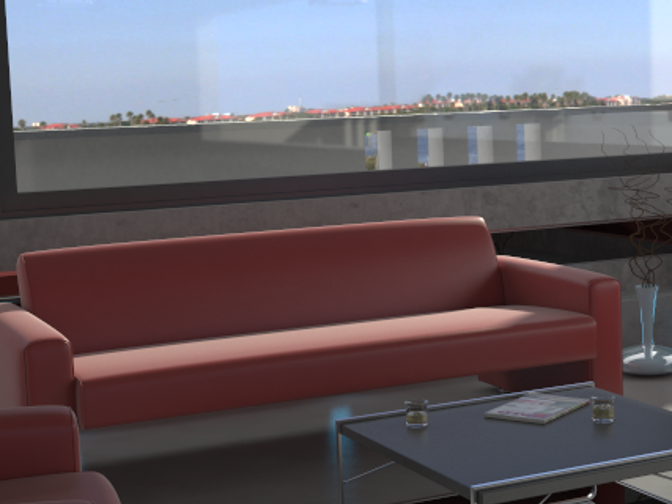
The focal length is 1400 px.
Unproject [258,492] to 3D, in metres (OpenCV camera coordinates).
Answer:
(-0.29, 0.92, 5.39)

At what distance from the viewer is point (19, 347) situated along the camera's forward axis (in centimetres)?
513

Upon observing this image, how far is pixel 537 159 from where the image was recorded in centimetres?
791

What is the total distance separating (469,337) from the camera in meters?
5.72

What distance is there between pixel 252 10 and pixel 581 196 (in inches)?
85.0

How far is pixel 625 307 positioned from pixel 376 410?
180 centimetres

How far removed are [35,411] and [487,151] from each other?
4.34 metres

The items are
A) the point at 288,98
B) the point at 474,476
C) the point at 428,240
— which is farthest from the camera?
the point at 288,98

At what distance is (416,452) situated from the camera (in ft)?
13.8

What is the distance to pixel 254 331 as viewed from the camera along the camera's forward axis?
6183 millimetres

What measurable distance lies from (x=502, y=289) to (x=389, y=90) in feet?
4.64

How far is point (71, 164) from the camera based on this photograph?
6.87 m

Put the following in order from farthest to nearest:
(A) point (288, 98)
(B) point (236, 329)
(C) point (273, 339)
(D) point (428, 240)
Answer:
(A) point (288, 98) → (D) point (428, 240) → (B) point (236, 329) → (C) point (273, 339)

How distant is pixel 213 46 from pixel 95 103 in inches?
26.3

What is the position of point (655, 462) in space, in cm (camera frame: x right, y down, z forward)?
(92, 61, 399)

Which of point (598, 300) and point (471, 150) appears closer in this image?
point (598, 300)

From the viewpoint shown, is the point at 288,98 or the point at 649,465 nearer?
the point at 649,465

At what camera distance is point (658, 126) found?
8221mm

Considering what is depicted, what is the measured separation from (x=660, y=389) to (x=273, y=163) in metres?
2.29

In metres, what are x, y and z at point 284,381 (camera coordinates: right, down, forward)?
(-0.20, 0.50, 5.40)

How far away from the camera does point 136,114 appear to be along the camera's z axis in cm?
696

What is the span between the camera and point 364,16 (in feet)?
24.3

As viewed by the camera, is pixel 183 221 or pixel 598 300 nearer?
pixel 598 300
